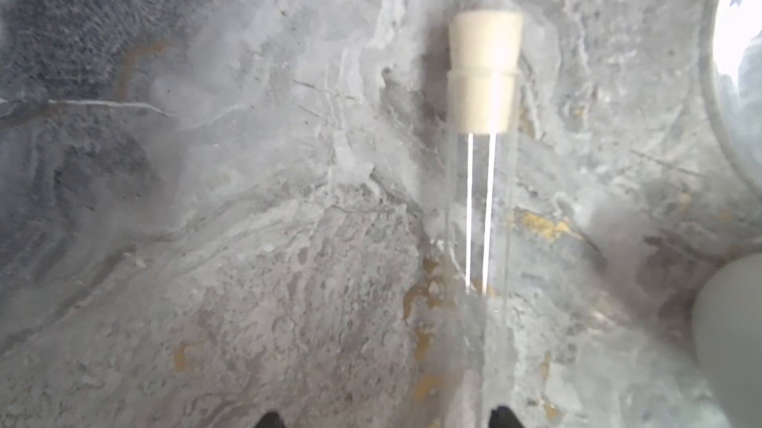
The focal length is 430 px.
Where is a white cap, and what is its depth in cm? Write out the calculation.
Pixel: (489, 78)
Edges: (449, 72), (517, 72)
Size in the image = 517 - 449 = 68 px
True size ≈ 1.3 cm
Depth = focal length · true size / size in the image = 430 · 1.3 / 68 = 8.2 cm
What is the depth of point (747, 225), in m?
0.096
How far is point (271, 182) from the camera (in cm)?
10.6
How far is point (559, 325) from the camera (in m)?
0.106
